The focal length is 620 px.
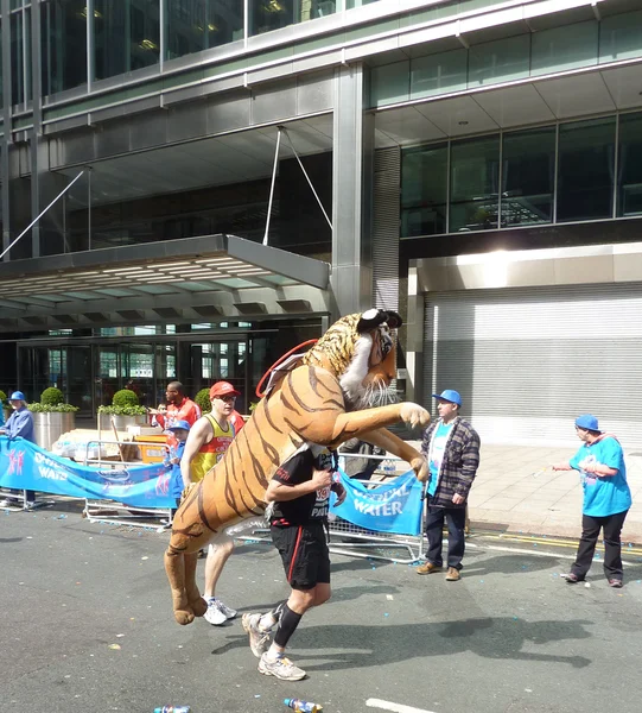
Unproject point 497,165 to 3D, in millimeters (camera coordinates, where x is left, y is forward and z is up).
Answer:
(-4621, 16297, 4978)

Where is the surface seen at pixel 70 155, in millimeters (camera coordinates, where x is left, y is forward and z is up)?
(7930, 19750, 6371)

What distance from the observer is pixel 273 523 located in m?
3.81

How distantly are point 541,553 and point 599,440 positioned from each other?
1.72 m

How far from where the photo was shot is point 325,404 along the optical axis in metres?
3.28

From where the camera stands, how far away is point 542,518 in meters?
8.13

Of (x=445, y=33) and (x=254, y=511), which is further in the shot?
(x=445, y=33)

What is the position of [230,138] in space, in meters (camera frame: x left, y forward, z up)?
(2.49, 17.25, 6.02)

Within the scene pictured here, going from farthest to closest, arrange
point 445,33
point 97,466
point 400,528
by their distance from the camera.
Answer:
point 445,33 > point 97,466 > point 400,528

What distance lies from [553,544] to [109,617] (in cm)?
490

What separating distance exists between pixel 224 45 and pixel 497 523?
47.0 ft

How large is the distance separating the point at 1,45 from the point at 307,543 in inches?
963

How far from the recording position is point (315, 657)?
4.20m

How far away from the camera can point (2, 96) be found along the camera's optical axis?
2167 centimetres

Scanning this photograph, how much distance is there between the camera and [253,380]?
61.5ft

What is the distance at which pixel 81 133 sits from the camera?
19.5m

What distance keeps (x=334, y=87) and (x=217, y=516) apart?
14.0 m

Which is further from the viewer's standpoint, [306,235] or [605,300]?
[306,235]

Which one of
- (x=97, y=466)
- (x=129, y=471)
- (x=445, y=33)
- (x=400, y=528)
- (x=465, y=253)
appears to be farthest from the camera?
(x=465, y=253)

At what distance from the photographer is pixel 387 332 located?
11.4ft

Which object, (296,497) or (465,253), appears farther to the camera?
(465,253)

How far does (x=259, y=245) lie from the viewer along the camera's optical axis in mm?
13344

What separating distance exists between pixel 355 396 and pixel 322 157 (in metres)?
15.9
